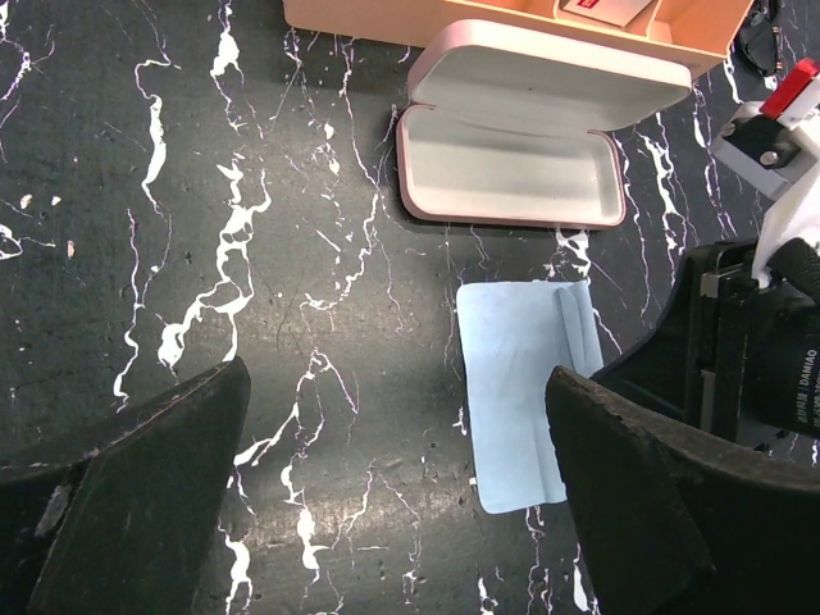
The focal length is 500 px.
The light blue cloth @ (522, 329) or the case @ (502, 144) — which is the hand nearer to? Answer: The light blue cloth — that one's closer.
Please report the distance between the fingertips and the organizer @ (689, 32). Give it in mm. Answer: Looks like 422 millimetres.
